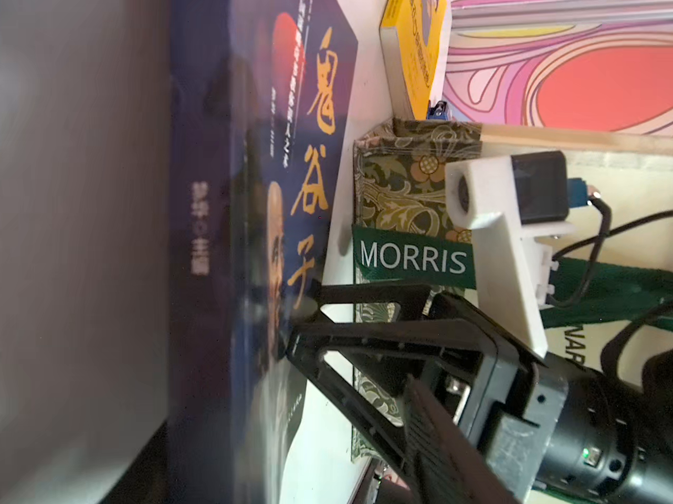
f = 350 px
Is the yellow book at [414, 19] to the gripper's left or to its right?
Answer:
right
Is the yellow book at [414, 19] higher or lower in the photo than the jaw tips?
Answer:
higher
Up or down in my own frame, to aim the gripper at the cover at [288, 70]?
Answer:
up
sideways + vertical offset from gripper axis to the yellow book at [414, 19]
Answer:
10.3 cm right and 8.3 cm up
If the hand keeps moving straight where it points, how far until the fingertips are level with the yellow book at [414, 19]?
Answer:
30.7 cm
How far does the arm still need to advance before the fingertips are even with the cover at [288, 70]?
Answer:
8.1 cm
